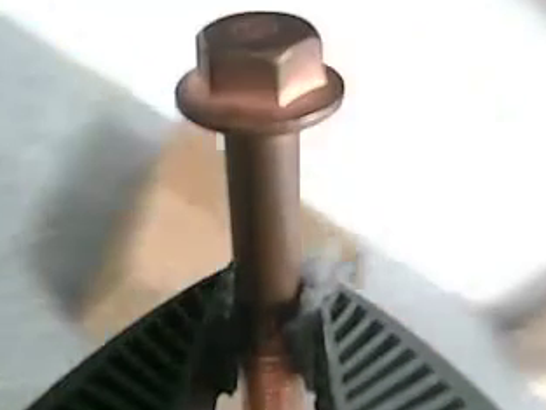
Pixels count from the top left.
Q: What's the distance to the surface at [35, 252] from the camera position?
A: about 408 mm
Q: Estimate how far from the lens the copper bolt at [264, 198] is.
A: about 111 mm
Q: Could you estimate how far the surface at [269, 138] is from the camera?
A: about 106 mm
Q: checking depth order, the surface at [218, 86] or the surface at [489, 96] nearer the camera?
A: the surface at [218, 86]
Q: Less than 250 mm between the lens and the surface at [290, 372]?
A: yes
